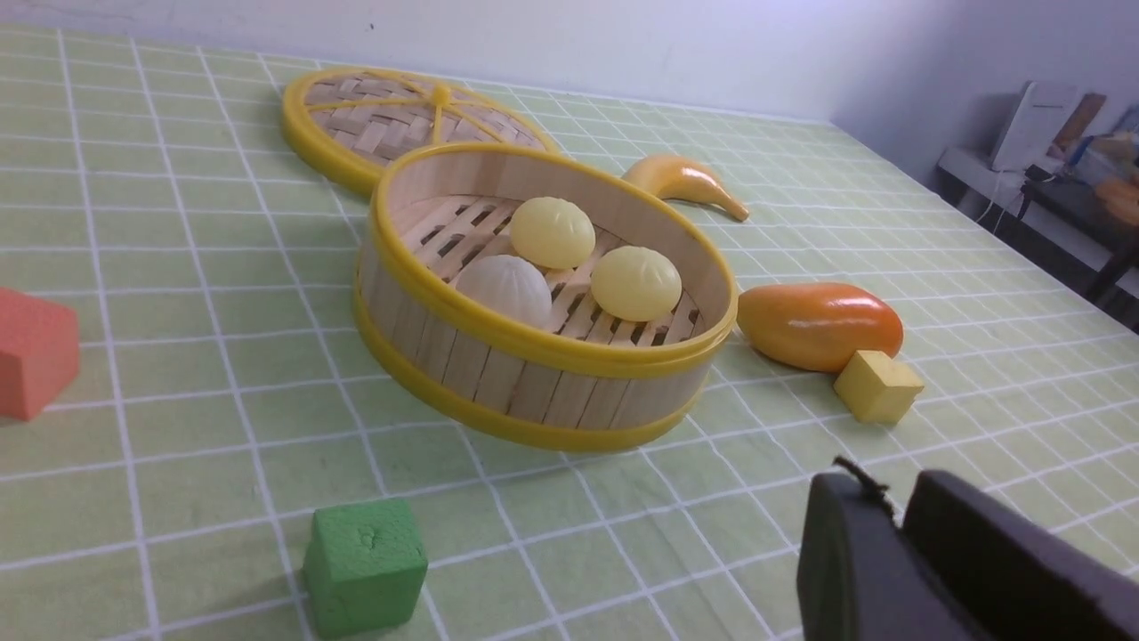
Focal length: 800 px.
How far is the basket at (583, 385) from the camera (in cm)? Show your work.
Physical size ~ 19.0 cm
Edge pixels: (368, 234), (710, 366)
Size in the image = sqrt((710 - 368)**2 + (366 - 234)**2) = 367 px
Depth = focal length * physical size / size in the image = 800 * 19.0 / 367 = 41.4 cm
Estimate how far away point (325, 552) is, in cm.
27.8
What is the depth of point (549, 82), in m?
0.906
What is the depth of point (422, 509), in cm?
34.8
